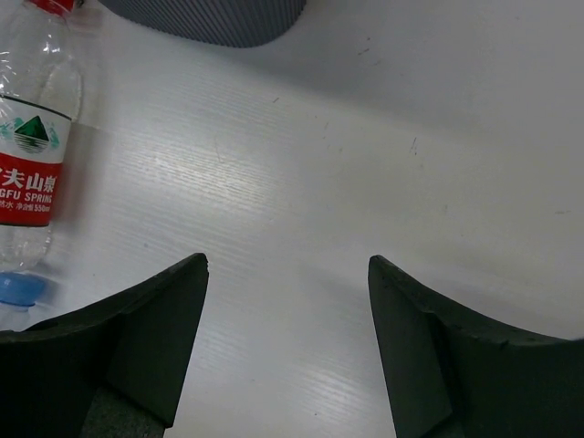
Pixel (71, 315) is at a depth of 3.3 in.
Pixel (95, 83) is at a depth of 12.0 in.
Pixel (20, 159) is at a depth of 10.0 in.
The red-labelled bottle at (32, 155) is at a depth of 10.2 in.
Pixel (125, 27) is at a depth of 12.0 in.
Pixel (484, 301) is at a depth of 10.7 in.
